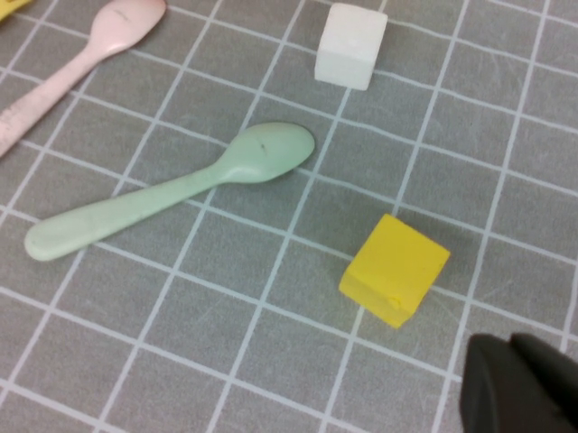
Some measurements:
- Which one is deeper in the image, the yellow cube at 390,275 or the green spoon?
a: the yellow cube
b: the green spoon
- b
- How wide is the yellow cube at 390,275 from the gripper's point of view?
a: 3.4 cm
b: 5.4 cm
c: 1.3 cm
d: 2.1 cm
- a
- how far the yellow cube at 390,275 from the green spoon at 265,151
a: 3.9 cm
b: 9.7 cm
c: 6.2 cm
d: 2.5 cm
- b
